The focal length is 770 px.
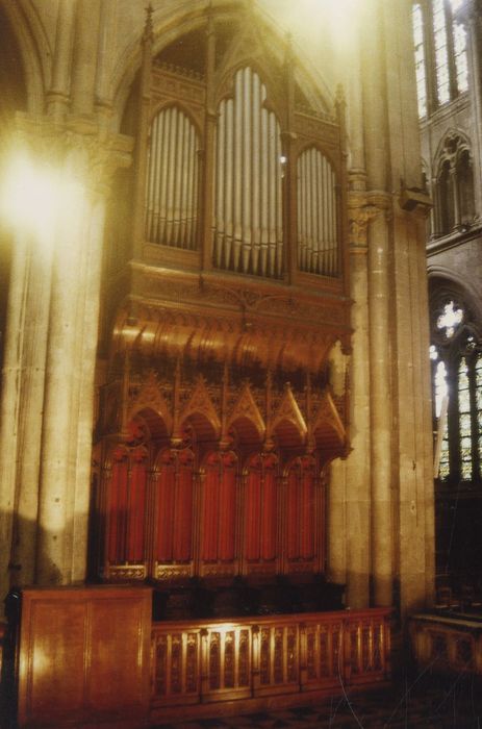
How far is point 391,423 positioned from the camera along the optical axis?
11.5 meters

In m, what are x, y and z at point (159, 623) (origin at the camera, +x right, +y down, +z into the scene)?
(-0.81, 2.58, 7.68)

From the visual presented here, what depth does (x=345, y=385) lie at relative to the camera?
11.3 m

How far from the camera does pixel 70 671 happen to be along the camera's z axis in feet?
22.1

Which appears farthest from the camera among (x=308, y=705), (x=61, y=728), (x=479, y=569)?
(x=479, y=569)

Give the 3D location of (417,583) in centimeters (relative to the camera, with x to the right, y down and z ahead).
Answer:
(256, 316, 1111)

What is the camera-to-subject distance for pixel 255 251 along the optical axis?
1056 centimetres

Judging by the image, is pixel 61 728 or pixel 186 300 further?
pixel 186 300

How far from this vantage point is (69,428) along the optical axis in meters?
9.16

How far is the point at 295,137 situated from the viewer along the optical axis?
1120 cm

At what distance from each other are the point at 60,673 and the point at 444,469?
1961cm

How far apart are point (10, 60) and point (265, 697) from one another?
8864 millimetres

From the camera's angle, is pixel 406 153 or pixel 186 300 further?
pixel 406 153

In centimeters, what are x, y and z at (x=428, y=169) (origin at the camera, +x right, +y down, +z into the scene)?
(637, -664, 2616)

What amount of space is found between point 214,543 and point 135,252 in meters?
4.24

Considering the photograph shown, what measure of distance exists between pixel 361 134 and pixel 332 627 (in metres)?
7.78

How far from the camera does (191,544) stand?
34.9ft

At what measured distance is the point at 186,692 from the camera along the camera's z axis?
7.77 meters

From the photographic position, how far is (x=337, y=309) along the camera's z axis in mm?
10898

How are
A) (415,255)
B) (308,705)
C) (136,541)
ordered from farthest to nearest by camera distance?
(415,255)
(136,541)
(308,705)

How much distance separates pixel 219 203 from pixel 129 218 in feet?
4.32

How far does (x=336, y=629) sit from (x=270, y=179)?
20.0 feet

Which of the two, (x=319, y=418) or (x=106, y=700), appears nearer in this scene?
(x=106, y=700)
